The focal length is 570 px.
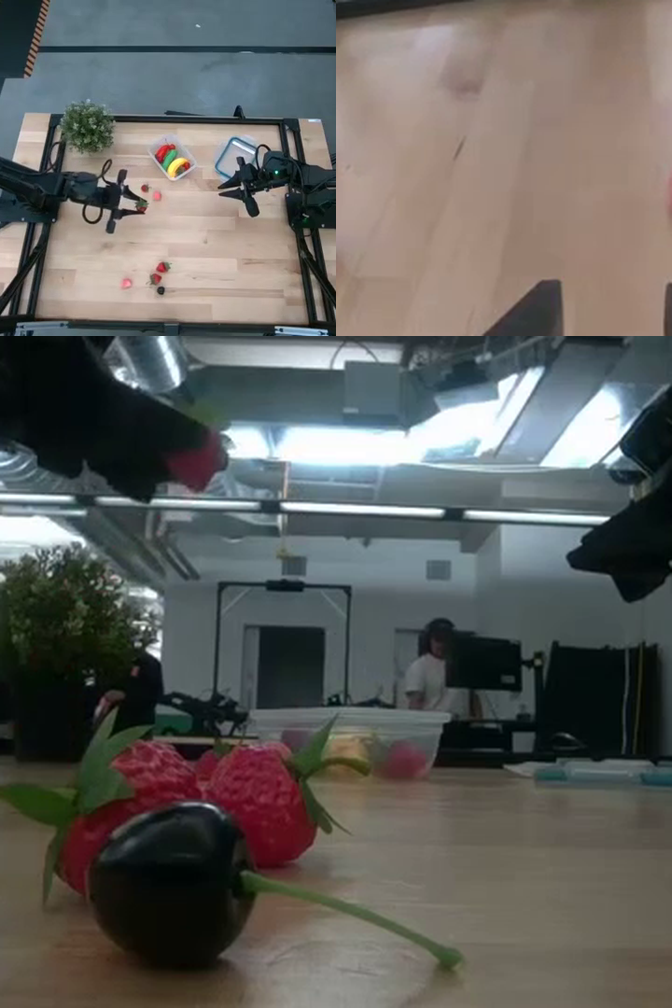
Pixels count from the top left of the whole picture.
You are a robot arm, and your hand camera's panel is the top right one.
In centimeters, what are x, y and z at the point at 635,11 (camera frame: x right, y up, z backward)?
(13.0, 15.2, -56.2)

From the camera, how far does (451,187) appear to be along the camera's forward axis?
0.406m

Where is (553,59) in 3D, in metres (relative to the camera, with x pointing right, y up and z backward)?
(0.046, 0.097, -0.522)

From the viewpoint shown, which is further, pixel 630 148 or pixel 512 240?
pixel 630 148

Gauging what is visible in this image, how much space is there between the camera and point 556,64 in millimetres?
515

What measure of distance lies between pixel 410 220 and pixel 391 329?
0.297 ft

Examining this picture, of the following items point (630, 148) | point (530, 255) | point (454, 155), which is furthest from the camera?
point (454, 155)

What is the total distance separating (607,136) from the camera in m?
0.411

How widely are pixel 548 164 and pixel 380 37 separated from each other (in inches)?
13.04

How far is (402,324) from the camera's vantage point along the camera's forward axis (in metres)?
0.316

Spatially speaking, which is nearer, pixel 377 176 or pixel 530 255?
pixel 530 255

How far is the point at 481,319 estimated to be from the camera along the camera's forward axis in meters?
0.305

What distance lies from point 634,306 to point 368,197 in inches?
8.58

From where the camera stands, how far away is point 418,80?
55.3 cm

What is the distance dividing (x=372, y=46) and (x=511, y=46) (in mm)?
169

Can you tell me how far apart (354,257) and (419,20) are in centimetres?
37.2

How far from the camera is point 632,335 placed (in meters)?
0.273

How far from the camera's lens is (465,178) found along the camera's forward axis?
16.20 inches

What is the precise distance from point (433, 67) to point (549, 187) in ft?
0.771

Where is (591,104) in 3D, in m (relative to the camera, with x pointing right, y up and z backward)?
(0.070, 0.049, -0.448)

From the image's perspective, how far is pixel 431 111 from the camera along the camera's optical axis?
0.498 m

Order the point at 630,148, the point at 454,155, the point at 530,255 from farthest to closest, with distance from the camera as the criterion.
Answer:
the point at 454,155 > the point at 630,148 > the point at 530,255
